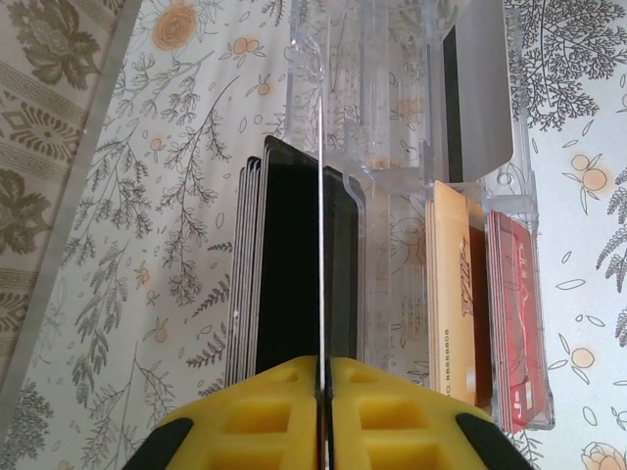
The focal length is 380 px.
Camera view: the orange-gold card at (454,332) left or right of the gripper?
right

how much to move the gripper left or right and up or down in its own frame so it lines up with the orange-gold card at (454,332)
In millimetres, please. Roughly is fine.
49 mm right and 22 mm down

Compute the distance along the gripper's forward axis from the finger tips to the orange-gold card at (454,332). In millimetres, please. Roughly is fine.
42 mm

